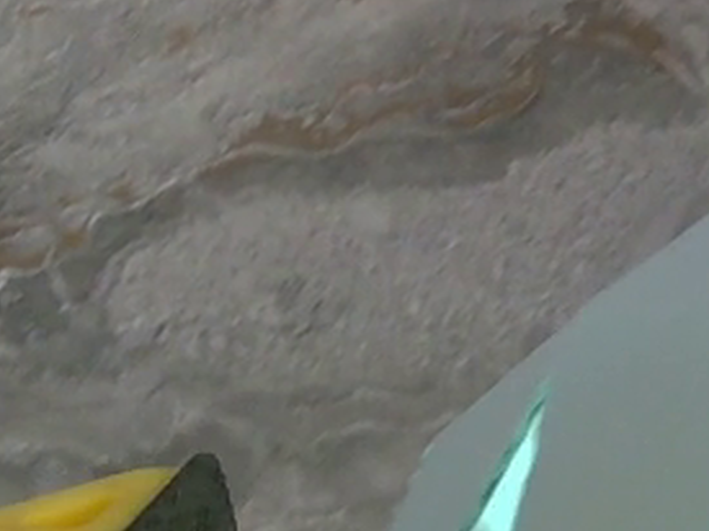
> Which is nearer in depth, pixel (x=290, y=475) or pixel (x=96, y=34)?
Pretty sure it's pixel (x=290, y=475).
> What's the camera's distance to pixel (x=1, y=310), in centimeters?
Approximately 25.2 cm.
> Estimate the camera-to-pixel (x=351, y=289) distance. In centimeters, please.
I'd estimate 25.2 cm.
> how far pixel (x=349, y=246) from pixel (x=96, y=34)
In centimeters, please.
~9.3 cm
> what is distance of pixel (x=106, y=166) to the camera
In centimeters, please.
It's roughly 26.7 cm from the lens.
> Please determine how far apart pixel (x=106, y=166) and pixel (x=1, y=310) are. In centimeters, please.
The distance is about 4.2 cm.
